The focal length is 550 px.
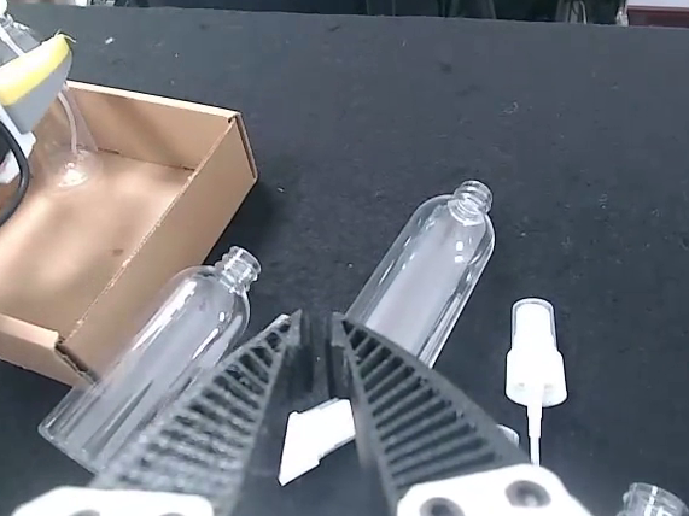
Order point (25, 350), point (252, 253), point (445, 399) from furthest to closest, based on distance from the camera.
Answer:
1. point (252, 253)
2. point (25, 350)
3. point (445, 399)

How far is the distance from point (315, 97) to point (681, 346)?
0.803ft

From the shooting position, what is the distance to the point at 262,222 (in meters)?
0.29

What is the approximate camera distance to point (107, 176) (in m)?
0.33

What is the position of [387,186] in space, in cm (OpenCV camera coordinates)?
(2.4, -4.0, 29.9)

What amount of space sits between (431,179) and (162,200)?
15.3 centimetres

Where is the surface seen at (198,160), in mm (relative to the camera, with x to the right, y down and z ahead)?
(-83, -55, 311)

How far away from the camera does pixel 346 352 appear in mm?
117

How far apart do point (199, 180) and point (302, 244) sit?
0.200 feet

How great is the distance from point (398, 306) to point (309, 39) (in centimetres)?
24.3

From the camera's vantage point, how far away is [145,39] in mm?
412

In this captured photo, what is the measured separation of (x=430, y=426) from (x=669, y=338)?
18.2 cm

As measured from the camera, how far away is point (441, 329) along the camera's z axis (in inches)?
9.15

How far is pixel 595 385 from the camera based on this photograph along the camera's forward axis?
224mm

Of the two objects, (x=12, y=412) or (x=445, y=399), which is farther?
(x=12, y=412)

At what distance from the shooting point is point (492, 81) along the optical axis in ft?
1.11

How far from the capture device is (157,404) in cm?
22.8

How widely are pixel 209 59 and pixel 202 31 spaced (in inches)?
1.45

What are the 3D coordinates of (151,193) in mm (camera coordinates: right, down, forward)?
(-111, -37, 316)

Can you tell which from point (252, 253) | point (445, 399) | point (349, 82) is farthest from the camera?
point (349, 82)

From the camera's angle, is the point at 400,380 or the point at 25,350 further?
the point at 25,350

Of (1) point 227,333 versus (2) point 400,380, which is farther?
(1) point 227,333

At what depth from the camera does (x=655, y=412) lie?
215 millimetres
